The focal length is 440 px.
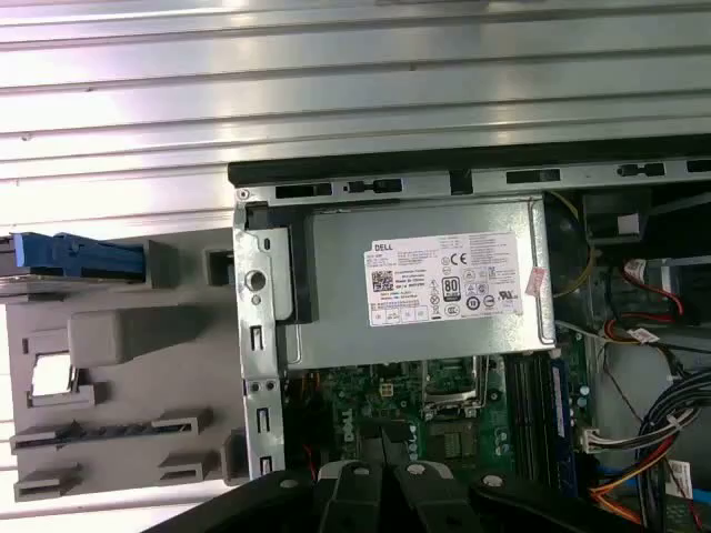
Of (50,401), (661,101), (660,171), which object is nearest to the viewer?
(660,171)

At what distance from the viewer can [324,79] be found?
384 mm

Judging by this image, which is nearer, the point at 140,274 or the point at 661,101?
the point at 140,274

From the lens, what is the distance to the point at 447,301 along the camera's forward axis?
8.66 inches

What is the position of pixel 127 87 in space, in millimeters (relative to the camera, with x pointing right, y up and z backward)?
(-198, 162, -380)

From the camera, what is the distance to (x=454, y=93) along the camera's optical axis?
38.6 centimetres

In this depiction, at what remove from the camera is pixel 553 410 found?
349mm

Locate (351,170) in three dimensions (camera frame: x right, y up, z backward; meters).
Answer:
(-0.001, 0.049, -0.209)

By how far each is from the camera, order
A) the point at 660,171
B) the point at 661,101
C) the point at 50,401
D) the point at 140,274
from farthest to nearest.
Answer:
the point at 661,101 > the point at 50,401 > the point at 140,274 > the point at 660,171

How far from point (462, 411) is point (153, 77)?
387 mm

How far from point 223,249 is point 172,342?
0.078m

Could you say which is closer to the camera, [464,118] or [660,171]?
[660,171]

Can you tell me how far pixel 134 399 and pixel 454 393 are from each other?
10.36 inches

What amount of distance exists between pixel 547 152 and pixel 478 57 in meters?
0.223

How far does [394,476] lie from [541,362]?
0.272m

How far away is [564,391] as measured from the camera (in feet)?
1.095

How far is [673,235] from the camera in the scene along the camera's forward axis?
0.928 ft

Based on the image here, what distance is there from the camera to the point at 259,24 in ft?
1.262

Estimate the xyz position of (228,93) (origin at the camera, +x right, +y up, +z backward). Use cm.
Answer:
(-10.9, 15.6, -38.2)

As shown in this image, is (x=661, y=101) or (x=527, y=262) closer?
(x=527, y=262)

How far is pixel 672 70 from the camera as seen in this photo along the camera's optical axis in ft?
1.282

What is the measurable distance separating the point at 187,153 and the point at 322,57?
145mm

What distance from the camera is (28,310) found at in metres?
0.362
